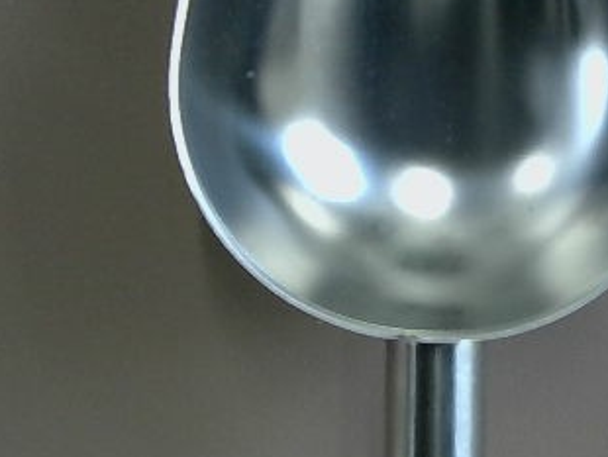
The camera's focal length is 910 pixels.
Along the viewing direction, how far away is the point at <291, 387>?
approximately 0.222 meters
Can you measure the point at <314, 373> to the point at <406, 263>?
approximately 0.059 meters
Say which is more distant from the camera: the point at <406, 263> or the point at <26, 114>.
the point at <26, 114>
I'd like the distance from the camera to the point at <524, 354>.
approximately 0.211 meters
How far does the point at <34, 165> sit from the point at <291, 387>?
approximately 0.080 meters
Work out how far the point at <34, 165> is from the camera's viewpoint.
approximately 0.221 meters
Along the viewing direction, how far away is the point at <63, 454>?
approximately 0.233 meters
